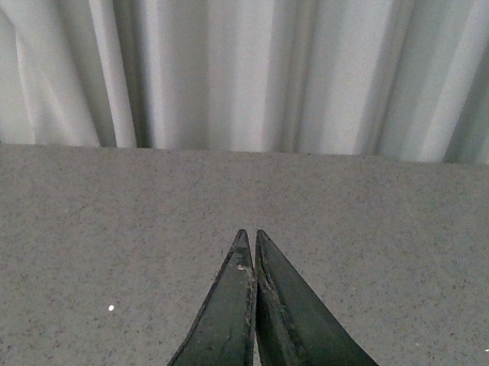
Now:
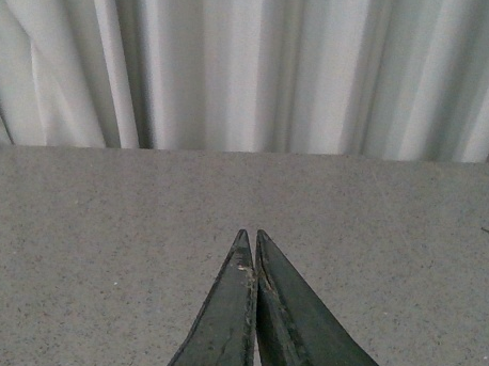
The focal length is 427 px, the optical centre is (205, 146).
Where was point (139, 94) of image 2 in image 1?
[136, 88]
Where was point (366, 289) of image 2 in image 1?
[394, 315]
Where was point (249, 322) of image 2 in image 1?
on the gripper
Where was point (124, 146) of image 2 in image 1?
[120, 145]
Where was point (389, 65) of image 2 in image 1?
[411, 58]
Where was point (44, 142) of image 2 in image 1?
[32, 140]
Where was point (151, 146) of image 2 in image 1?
[149, 145]
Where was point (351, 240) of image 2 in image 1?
[373, 256]
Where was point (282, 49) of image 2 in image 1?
[295, 40]
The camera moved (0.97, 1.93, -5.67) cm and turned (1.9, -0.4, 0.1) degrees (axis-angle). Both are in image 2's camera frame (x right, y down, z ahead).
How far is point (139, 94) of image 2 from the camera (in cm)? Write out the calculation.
In image 1: (136, 88)
Lens distortion: small
With the camera's turn undone = (136, 88) rotated by (-1.9, 0.4, -0.1) degrees = (139, 103)
Disparity in y = 103 - 94 = 9 px, too small to triangulate
Estimated depth ≈ 67.3 cm
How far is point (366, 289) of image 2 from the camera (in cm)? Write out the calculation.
In image 1: (394, 315)
Lens distortion: small
With the camera's turn undone = (394, 315) rotated by (-1.9, 0.4, -0.1) degrees = (401, 332)
Disparity in y = 332 - 289 = 43 px
Pixels from centre = 332 - 146 = 186 px
Depth = (focal length · move down - pixels from centre · move ahead) / disparity = (427 · 1.93 - 186 · (-5.67)) / 43 = (824.11 - (-1054.62)) / 43 = 1878.73 / 43 = 43.7 cm
